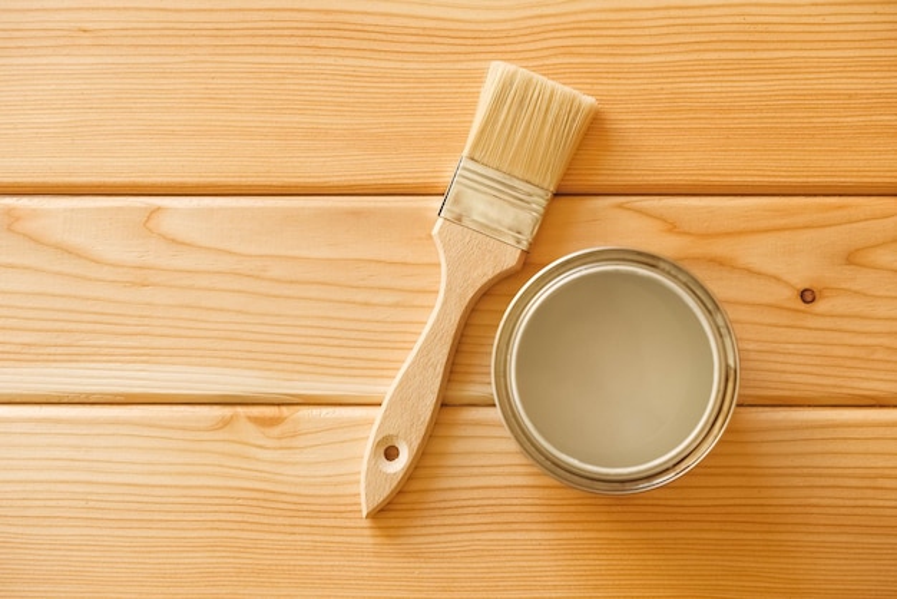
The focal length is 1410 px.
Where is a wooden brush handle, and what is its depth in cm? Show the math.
Position in the image: (430, 358)
Opposite edges: (364, 513), (482, 235)
Size in pixels = sqrt((482 - 364)^2 + (513 - 235)^2) = 302 px
Actual size: about 14.0 cm
Distance = focal length * actual size / size in pixels = 1410 * 14.0 / 302 = 65.4 cm
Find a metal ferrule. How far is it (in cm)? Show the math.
Position in the image: (495, 204)
Opposite edges: (449, 185), (540, 221)
Size in pixels = sqrt((540 - 449)^2 + (221 - 185)^2) = 98 px
Actual size: about 4.6 cm
Distance = focal length * actual size / size in pixels = 1410 * 4.6 / 98 = 66.2 cm
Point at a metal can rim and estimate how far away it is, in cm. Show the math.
Position in the image: (721, 367)
Opposite edges: (509, 427), (727, 315)
Size in pixels = sqrt((727 - 509)^2 + (427 - 315)^2) = 245 px
Actual size: about 10.8 cm
Distance = focal length * actual size / size in pixels = 1410 * 10.8 / 245 = 62.2 cm
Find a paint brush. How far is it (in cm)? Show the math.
Position in the image: (477, 247)
Opposite edges: (366, 513), (546, 79)
Size in pixels = sqrt((546 - 366)^2 + (513 - 79)^2) = 470 px
Actual size: about 21.8 cm
Distance = focal length * actual size / size in pixels = 1410 * 21.8 / 470 = 65.4 cm
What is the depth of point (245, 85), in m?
0.677
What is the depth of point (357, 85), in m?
0.675
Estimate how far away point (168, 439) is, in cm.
66.2
